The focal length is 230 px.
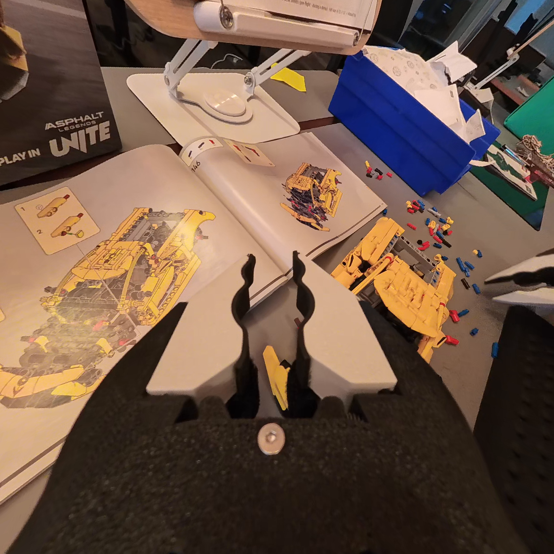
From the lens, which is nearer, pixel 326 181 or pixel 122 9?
pixel 326 181

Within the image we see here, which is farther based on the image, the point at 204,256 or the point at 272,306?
the point at 272,306

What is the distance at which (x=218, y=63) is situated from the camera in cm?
171.8

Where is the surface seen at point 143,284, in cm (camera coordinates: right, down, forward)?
(-10.9, 0.6, 19.0)

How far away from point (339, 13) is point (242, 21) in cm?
15.3

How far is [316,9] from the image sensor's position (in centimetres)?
24.2

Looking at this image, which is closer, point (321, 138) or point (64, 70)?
point (64, 70)

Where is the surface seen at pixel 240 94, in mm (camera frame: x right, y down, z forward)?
(-60, -302, 384)

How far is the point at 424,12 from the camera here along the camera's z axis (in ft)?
13.11

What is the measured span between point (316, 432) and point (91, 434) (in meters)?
0.05

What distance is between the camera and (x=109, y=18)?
1433 millimetres

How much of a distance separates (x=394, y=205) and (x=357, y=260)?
226mm

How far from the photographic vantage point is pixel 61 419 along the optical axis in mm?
143

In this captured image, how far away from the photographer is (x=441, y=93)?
41.3 centimetres

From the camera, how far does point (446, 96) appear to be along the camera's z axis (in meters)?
0.41

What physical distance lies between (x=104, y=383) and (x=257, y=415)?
146mm

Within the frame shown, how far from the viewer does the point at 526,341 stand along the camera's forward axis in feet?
1.03

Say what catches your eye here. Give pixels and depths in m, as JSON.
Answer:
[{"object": "open instruction booklet", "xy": [150, 239], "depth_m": 0.202}, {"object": "white stand", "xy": [215, 98], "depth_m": 0.347}, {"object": "blue bin", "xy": [404, 126], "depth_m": 0.399}, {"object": "part-built yellow lego car", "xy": [398, 284], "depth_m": 0.208}, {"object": "dark set box", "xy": [53, 105], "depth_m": 0.186}]
